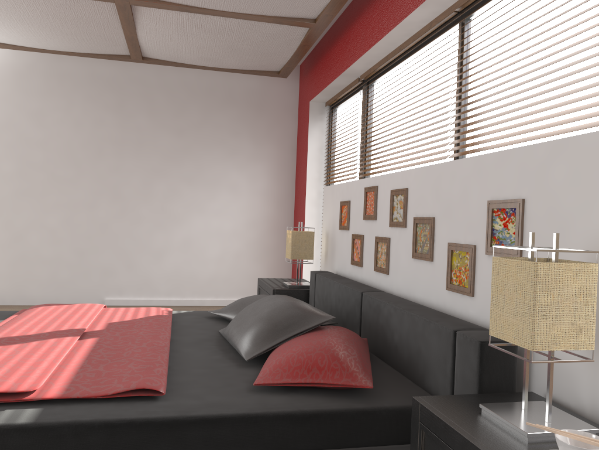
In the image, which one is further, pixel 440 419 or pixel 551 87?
pixel 551 87

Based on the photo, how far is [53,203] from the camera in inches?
199

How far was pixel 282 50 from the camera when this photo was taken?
4381 mm

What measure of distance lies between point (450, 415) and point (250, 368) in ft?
3.16

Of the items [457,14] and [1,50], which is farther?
[1,50]

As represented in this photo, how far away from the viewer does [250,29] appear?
3.93 metres

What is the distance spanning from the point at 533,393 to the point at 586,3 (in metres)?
1.44

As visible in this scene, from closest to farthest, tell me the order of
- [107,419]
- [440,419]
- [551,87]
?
[440,419], [107,419], [551,87]

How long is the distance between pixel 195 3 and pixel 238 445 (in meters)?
2.94

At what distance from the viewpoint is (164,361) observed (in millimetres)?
2059

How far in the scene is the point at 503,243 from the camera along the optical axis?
1830 millimetres

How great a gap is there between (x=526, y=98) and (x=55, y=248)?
14.7ft

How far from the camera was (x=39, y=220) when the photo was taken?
5.04 meters

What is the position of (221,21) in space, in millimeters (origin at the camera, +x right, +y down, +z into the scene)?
(-573, -1492, 3807)

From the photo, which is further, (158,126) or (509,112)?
(158,126)

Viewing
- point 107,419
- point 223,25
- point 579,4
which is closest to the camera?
point 107,419

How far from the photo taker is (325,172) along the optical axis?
517 cm

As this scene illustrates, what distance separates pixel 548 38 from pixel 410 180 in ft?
2.81

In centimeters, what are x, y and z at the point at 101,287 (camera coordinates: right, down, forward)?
(-198, 63, 518)

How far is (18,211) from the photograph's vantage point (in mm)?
4996

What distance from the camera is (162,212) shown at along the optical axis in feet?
17.4

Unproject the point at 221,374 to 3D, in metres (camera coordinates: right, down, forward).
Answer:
(-0.30, 0.58, 2.02)

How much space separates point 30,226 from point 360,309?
376cm
